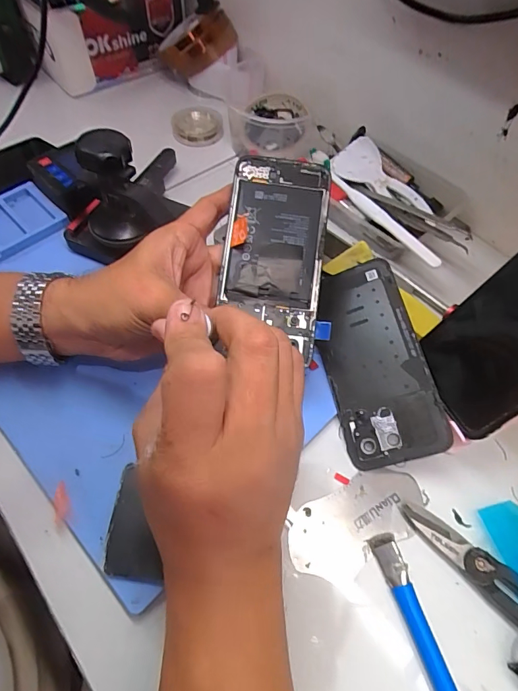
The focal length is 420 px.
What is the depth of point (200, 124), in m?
0.497
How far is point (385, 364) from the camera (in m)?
0.320
